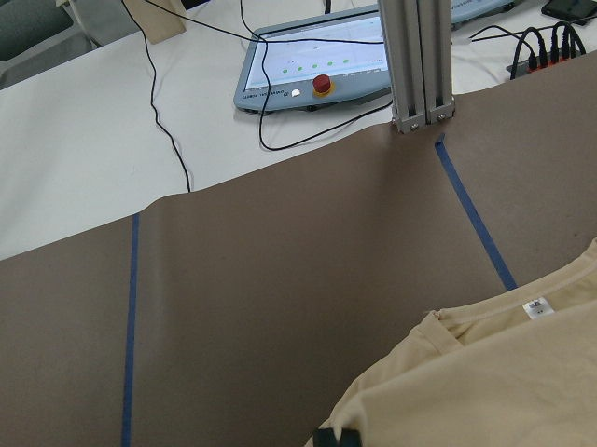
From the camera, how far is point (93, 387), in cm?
47.0
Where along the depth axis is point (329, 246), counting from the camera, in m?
0.476
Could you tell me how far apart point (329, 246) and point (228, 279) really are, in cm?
12.3
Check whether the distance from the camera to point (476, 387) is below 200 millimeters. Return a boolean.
false
